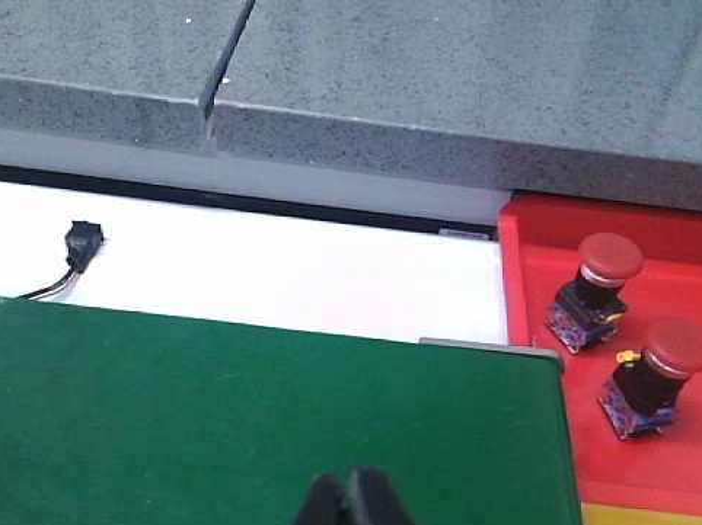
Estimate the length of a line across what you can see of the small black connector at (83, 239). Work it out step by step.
True size: about 3.5 cm
Opposite edges: (70, 263), (93, 222)
Size in the image = sqrt((93 - 70)^2 + (263 - 222)^2) = 47 px
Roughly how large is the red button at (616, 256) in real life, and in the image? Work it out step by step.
True size: about 3.6 cm
Opposite edges: (581, 256), (643, 256)
Size in the image = 643 - 581 = 62 px
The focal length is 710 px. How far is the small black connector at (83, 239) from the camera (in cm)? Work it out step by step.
Distance from the camera = focal length * true size / size in the image = 710 * 3.5 / 47 = 52.9 cm
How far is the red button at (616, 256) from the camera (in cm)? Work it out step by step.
Distance from the camera = focal length * true size / size in the image = 710 * 3.6 / 62 = 41.2 cm
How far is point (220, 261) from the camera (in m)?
0.521
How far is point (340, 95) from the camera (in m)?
0.501
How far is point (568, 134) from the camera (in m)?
0.487
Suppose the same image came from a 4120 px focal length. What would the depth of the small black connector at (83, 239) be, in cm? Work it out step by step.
Distance from the camera = focal length * true size / size in the image = 4120 * 3.5 / 47 = 306.8 cm
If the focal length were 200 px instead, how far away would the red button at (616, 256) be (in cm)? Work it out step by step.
Distance from the camera = focal length * true size / size in the image = 200 * 3.6 / 62 = 11.6 cm
